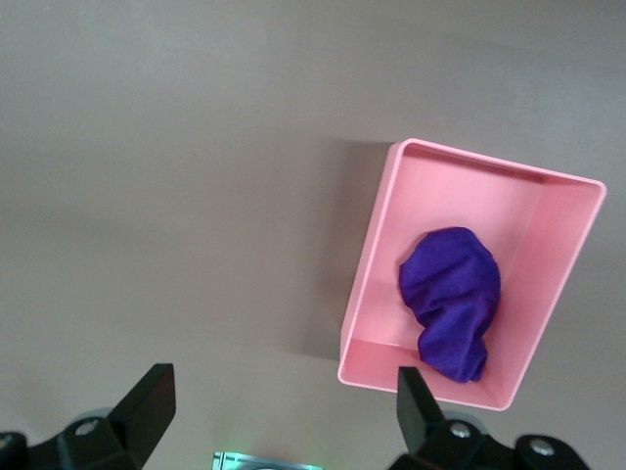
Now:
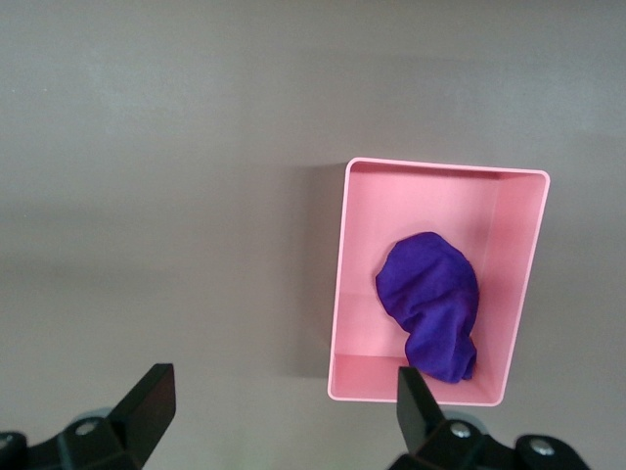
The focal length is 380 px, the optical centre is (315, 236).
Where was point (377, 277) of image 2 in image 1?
[401, 266]
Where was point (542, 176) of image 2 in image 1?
[597, 187]
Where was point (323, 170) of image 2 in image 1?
[364, 147]
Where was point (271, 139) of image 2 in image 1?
[317, 105]
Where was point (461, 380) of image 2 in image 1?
[469, 381]
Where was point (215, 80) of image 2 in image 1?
[268, 32]
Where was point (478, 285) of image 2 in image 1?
[501, 288]
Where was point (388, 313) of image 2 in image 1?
[406, 304]
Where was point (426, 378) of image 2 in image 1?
[433, 376]
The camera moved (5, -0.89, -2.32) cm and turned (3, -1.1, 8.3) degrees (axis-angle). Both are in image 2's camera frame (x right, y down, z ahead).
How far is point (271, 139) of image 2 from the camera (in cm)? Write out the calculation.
In image 1: (317, 105)
Lens distortion: small
Without the rotation = (317, 105) rotated by (-3, 1.1, -8.3) degrees = (307, 127)
Disparity in x = 307 − 271 = 36 px
Pixels from centre = 307 − 315 = -8 px
Depth = (focal length × move right − pixels from centre × move ahead) ÷ disparity = (380 × 5 − (-8) × (-2.32)) ÷ 36 = (1900 − 18.56) ÷ 36 = 1881.44 ÷ 36 = 52.3 cm
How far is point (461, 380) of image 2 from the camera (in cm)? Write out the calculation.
In image 1: (469, 381)
Lens distortion: small
Without the rotation = (469, 381) rotated by (-3, 1.1, -8.3) degrees = (502, 380)
Disparity in x = 502 − 461 = 41 px
Pixels from centre = 502 − 315 = 187 px
Depth = (focal length × move right − pixels from centre × move ahead) ÷ disparity = (380 × 5 − 187 × (-2.32)) ÷ 41 = (1900 − (-433.84)) ÷ 41 = 2333.84 ÷ 41 = 56.9 cm
